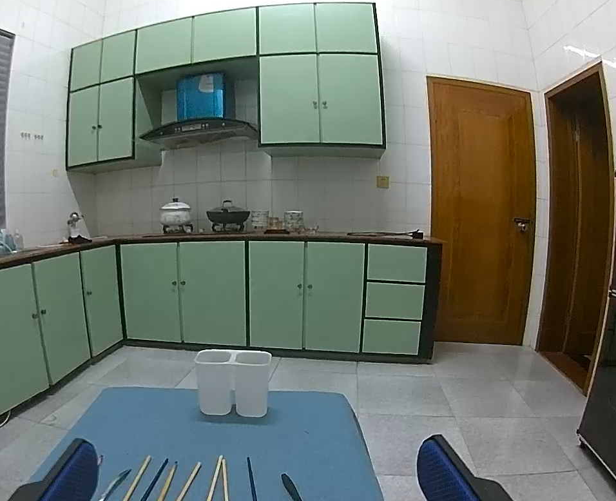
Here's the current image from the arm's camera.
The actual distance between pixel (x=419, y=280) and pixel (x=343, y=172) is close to one hundred two centimetres.
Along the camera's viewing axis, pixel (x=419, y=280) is two hundred thirty-nine centimetres out.
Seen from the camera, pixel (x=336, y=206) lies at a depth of two hundred ninety-four centimetres.
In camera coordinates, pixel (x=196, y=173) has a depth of three hundred one centimetres.
